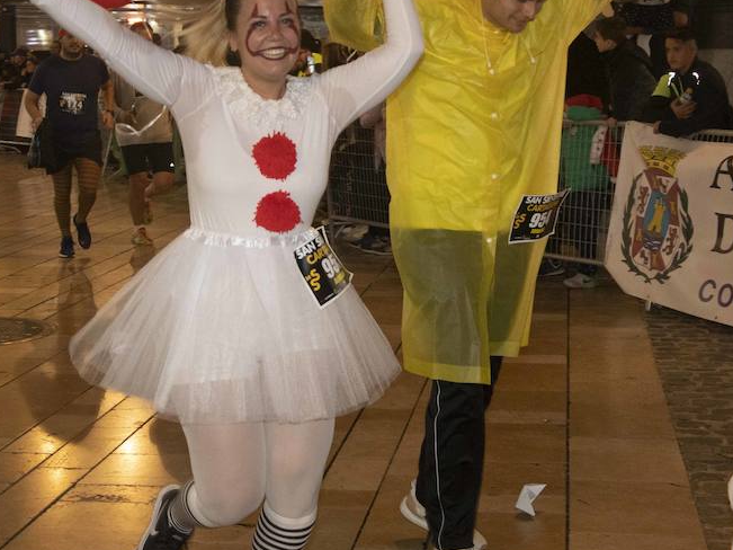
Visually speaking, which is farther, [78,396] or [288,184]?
[78,396]

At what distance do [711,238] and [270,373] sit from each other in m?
5.53

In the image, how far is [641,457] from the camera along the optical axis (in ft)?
19.3

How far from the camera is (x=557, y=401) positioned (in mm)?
6864

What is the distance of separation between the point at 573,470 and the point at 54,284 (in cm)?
624

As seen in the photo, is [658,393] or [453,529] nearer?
[453,529]

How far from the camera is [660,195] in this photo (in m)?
9.16

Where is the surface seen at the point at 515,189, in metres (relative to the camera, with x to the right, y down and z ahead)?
(0.51, -0.29, 4.59)

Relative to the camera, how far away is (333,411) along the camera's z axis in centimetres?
380

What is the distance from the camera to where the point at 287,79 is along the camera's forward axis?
13.3 ft

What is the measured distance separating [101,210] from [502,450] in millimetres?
11315

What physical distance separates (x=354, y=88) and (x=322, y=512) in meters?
1.92

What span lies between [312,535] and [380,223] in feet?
24.9

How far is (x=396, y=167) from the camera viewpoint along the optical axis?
15.0 feet

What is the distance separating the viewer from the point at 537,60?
461cm

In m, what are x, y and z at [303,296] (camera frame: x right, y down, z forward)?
(-0.18, 0.06, 3.85)

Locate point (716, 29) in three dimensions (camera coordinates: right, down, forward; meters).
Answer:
(2.78, -1.94, 10.53)

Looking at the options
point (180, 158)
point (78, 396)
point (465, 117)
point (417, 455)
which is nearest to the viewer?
point (465, 117)

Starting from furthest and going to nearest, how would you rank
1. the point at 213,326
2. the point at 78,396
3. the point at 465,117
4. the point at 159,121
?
the point at 159,121
the point at 78,396
the point at 465,117
the point at 213,326

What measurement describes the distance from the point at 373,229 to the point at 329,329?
356 inches

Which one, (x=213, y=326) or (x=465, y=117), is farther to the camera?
(x=465, y=117)

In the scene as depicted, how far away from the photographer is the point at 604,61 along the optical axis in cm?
1089

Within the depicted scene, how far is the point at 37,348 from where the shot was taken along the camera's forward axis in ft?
27.7
